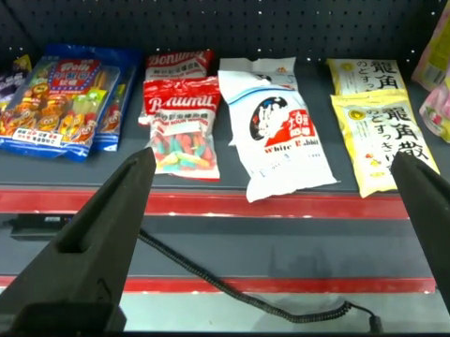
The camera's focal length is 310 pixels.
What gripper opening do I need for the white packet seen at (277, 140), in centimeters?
11.5cm
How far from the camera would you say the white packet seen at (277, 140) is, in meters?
0.445m
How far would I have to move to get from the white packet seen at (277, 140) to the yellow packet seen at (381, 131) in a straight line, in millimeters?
168mm
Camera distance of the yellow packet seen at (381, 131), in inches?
18.8in
